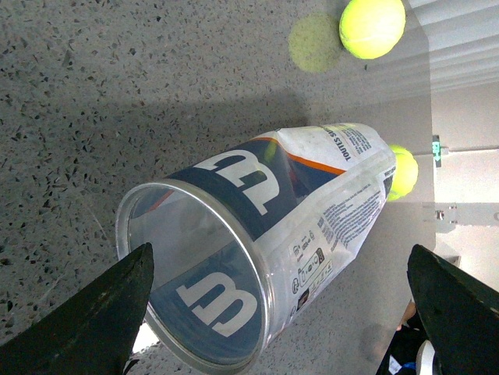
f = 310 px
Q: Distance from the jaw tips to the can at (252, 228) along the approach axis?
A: The remaining forward travel before the fingers are even with the can at (252, 228) is 0.006 meters.
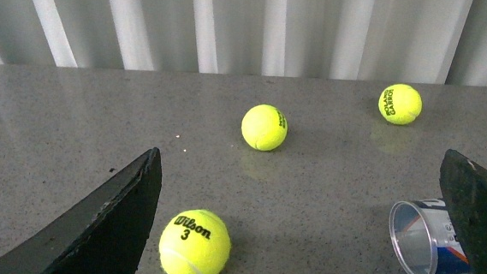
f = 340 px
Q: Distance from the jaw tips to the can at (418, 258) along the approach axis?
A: The remaining forward travel before the fingers are even with the can at (418, 258) is 0.156 meters.
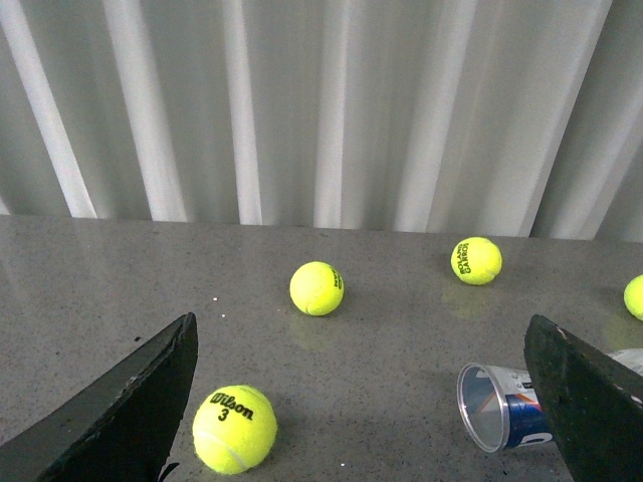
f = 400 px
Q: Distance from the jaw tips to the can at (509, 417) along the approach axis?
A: The remaining forward travel before the fingers are even with the can at (509, 417) is 0.133 meters.
